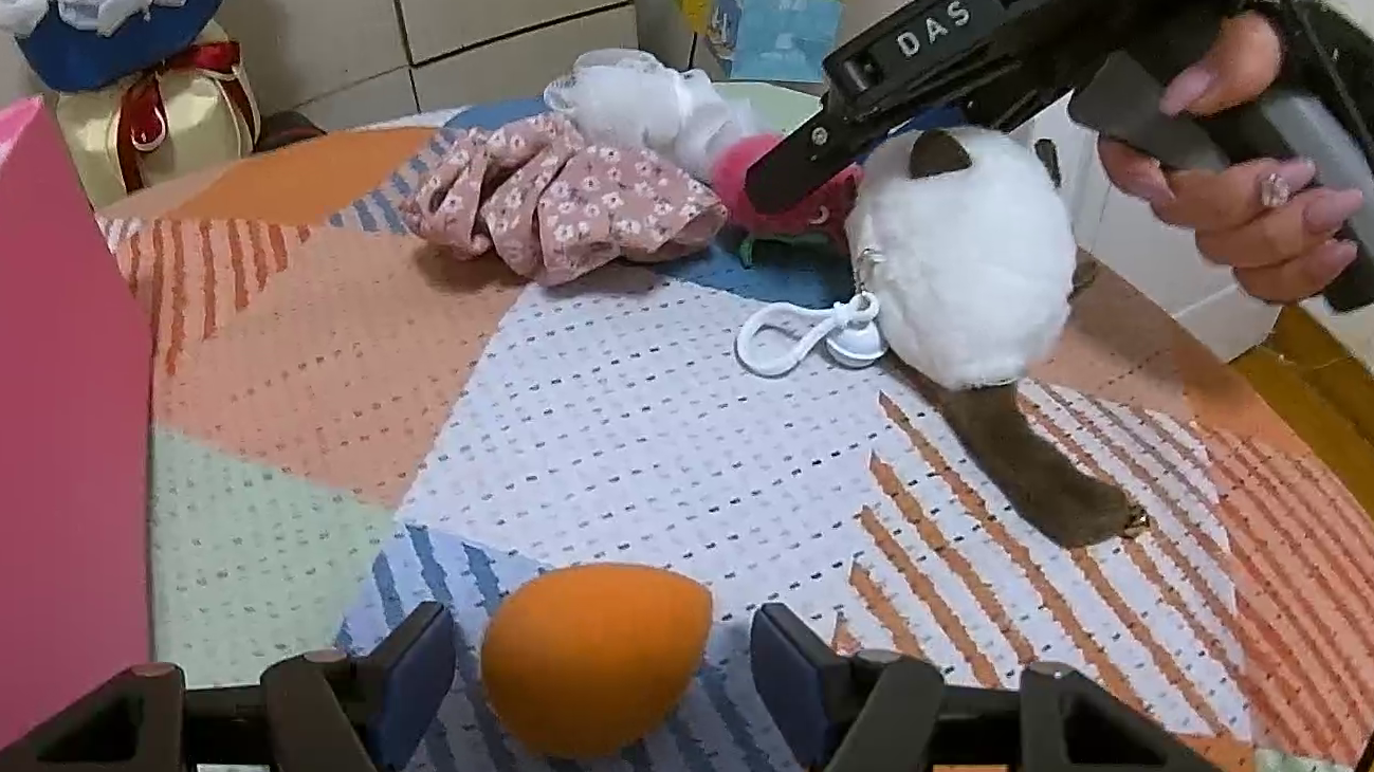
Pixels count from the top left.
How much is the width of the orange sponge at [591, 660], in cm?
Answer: I'd put it at 4.5 centimeters.
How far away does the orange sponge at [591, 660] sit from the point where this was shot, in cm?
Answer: 14.6 centimeters.
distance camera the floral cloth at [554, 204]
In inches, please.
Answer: It's about 9.3 inches away.
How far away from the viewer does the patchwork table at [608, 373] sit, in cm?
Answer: Somewhere near 24.2 centimeters.
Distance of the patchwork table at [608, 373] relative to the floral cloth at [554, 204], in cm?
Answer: The distance is about 5.5 centimeters.
